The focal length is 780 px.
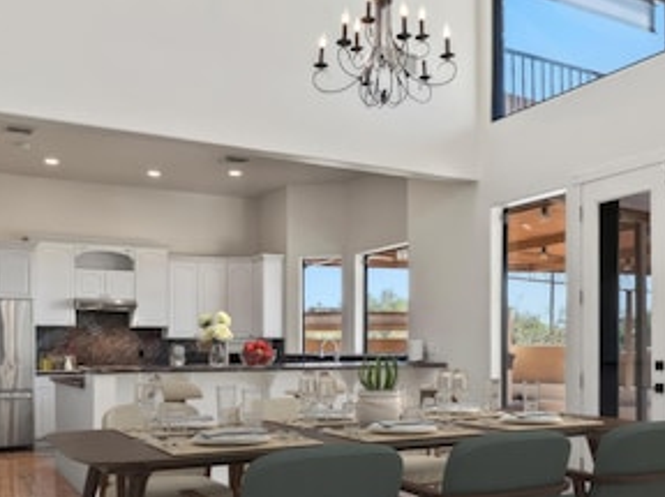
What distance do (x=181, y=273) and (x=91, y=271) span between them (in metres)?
1.04

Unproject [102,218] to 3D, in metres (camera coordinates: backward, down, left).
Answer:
(-9.37, -0.32, 2.68)

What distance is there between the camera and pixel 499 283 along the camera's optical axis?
262 inches

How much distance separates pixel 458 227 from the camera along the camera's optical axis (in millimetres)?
7022

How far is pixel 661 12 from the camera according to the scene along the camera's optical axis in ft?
17.3

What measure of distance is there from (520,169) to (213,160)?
3231mm

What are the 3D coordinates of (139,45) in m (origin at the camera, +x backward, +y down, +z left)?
(-5.55, -1.36, 1.30)

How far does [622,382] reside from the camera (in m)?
5.25

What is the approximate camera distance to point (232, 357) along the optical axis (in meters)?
8.89

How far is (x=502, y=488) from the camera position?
2.42 m

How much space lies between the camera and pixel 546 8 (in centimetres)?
643

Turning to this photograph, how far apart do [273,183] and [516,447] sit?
705 centimetres

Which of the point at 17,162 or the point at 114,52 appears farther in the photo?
the point at 17,162

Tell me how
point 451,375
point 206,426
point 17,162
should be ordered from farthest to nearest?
point 17,162
point 451,375
point 206,426

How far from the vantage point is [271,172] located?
857cm

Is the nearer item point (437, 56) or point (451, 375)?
point (451, 375)

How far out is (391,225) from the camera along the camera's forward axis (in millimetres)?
8503

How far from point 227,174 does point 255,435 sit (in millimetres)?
6110

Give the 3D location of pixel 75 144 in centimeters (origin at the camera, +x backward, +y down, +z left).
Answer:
(-763, -95, 242)

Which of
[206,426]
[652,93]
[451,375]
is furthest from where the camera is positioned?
[652,93]

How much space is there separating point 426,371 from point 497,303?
3.05 ft

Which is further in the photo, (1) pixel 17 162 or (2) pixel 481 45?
(1) pixel 17 162

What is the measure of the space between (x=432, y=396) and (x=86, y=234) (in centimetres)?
633
